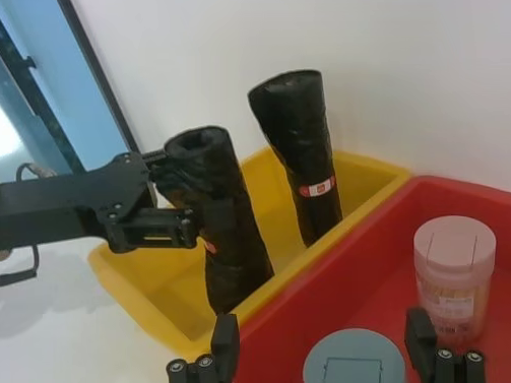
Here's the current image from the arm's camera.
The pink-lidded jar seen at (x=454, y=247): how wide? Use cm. Around 4.3 cm across.
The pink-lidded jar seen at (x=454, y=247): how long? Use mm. Best guess, 91 mm.
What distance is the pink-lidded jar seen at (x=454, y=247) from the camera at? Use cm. It's roughly 24.3 cm from the lens.
